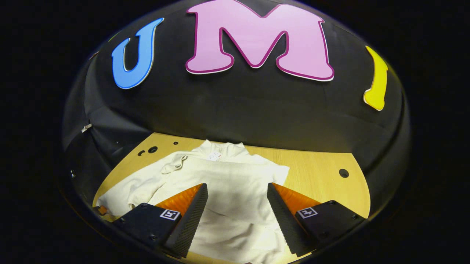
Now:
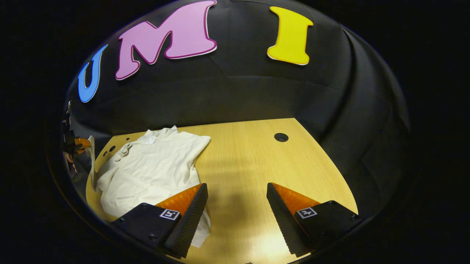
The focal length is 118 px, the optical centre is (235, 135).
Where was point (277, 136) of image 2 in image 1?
[341, 172]
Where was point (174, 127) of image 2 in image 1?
[241, 144]
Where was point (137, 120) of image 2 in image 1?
[197, 126]
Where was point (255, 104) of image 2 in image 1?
[333, 139]
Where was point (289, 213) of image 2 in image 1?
on the gripper
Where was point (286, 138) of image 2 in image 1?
[347, 175]
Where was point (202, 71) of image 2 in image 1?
[310, 98]
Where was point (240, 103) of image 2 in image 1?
[323, 136]
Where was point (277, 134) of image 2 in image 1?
[341, 170]
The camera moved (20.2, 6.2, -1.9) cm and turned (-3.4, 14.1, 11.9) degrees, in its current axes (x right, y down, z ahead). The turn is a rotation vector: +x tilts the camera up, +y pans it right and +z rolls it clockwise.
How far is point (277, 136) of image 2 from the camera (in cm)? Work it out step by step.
In image 1: (341, 172)
Lens distortion: too large to triangulate
Depth by eye ≈ 41.5 cm
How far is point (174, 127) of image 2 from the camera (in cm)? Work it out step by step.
In image 1: (241, 144)
Lens distortion: too large to triangulate
Depth by eye ≈ 48.8 cm
